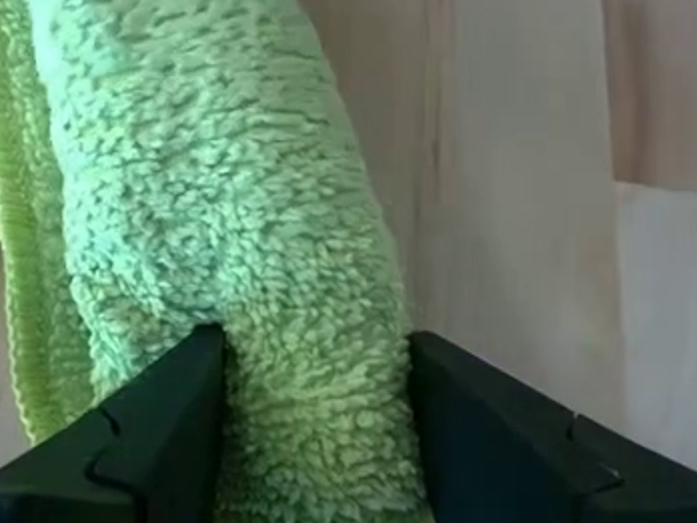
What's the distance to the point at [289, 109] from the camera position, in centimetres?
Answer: Somewhere near 10.0 centimetres.
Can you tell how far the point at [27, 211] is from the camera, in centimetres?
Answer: 11.2 centimetres or so.
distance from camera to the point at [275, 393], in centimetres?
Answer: Maybe 9.2 centimetres.
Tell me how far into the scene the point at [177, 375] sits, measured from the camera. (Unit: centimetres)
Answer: Depth: 8.2 centimetres.
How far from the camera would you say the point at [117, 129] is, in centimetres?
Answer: 9.6 centimetres, roughly.
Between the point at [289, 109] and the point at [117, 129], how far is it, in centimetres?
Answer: 2.7 centimetres
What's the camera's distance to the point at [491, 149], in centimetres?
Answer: About 14.7 centimetres from the camera.
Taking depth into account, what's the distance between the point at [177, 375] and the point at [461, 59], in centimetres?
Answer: approx 10.3 centimetres
